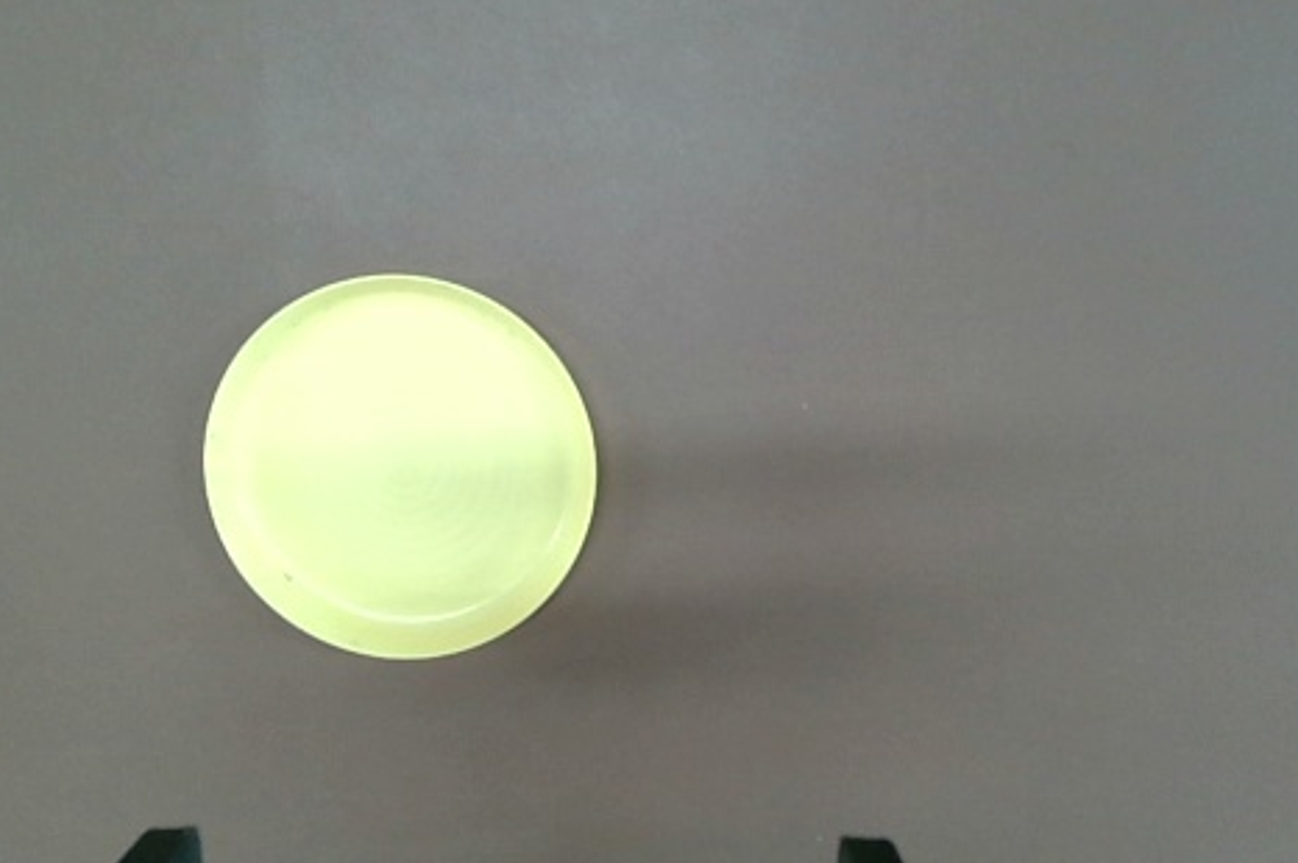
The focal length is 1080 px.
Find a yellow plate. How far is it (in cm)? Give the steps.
Pixel: (399, 446)
Endpoints: (204, 467), (594, 467)
Span in pixels = 594 − 204 = 390 px
Real span ≈ 18.6 cm
Distance = focal length × real span ÷ span in pixels = 1080 × 18.6 ÷ 390 = 51.5 cm
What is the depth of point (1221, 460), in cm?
52.3
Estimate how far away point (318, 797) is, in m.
0.559
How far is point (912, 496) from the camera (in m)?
0.527
